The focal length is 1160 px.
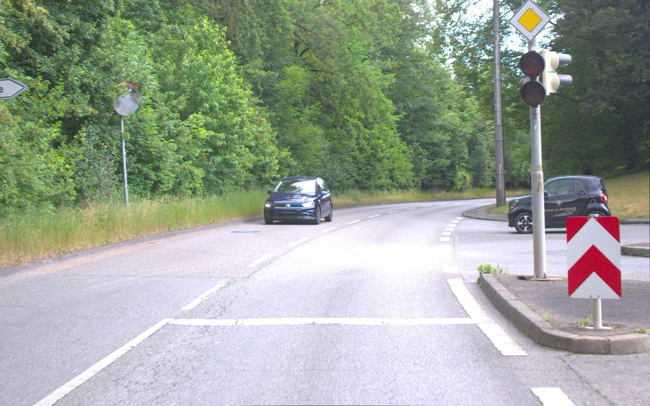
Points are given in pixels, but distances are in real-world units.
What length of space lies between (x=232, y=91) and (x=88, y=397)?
31.2 m

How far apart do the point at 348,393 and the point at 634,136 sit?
155 ft

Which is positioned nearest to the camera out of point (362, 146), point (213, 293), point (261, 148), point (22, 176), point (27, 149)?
point (213, 293)

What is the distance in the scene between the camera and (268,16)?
49.3 m

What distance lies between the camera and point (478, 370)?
31.3 ft

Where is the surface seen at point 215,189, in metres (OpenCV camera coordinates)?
(-3.45, -0.29, 37.18)

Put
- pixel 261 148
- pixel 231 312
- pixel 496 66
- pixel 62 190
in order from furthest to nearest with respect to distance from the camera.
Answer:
pixel 496 66 → pixel 261 148 → pixel 62 190 → pixel 231 312

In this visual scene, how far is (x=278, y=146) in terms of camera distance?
148 ft

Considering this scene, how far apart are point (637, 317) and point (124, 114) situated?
18.4 m

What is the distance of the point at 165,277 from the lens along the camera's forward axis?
18.0 meters

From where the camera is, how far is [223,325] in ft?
41.7

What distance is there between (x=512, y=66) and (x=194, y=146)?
76.5ft

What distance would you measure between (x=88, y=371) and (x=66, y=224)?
469 inches

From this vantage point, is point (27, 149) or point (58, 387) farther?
point (27, 149)

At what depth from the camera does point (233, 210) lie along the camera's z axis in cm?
3601

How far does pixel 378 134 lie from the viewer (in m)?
70.8

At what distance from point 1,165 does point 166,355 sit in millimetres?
10231

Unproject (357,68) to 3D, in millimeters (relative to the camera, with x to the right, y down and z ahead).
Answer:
(1959, -7293, 65208)

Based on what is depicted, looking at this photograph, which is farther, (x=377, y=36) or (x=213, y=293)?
(x=377, y=36)

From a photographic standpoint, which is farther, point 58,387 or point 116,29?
point 116,29

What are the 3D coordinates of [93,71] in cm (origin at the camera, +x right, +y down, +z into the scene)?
(-543, -300, 2755)

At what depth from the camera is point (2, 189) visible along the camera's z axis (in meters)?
19.7

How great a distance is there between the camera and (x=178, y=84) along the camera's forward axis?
37.3 metres
